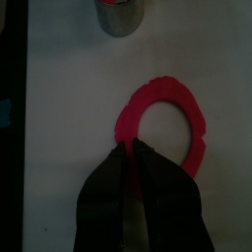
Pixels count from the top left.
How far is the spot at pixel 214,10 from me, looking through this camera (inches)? 6.8
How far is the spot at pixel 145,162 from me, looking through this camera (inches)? 4.0
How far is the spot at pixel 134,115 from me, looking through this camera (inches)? 6.0
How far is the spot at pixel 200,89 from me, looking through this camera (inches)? 6.3
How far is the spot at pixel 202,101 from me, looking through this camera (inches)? 6.2
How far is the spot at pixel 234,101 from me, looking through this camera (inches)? 6.1
